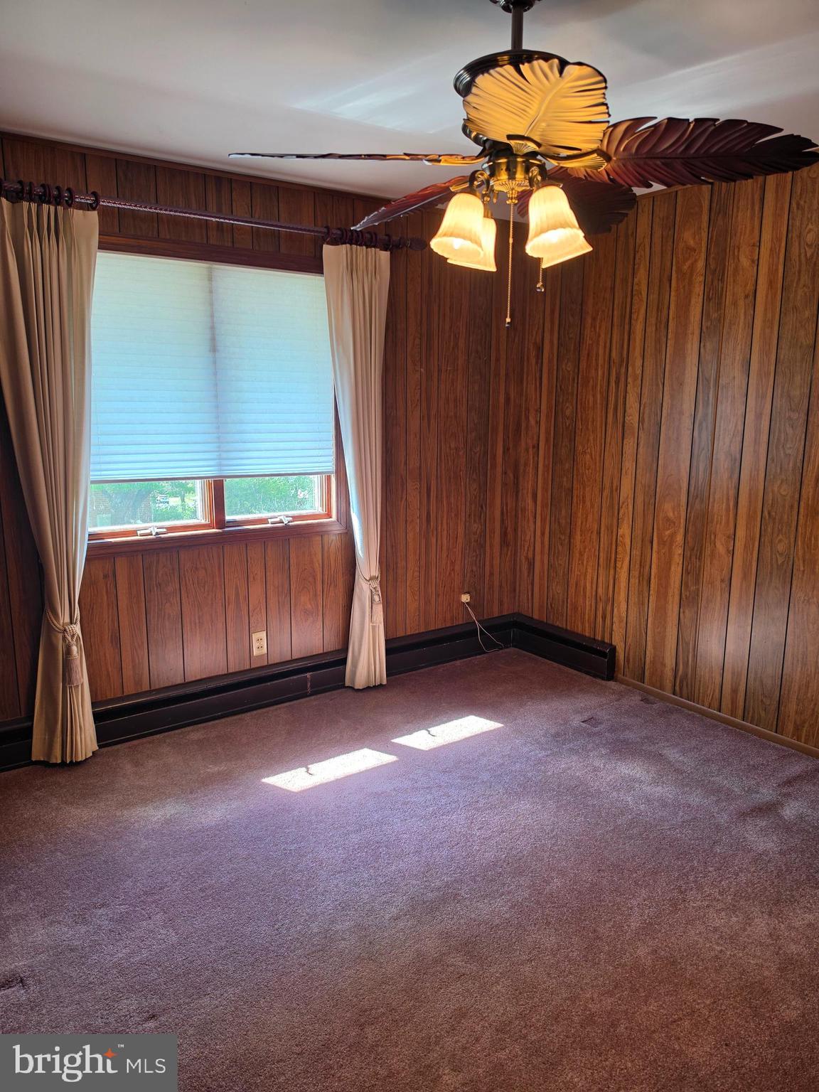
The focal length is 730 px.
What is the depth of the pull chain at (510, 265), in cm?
183.3
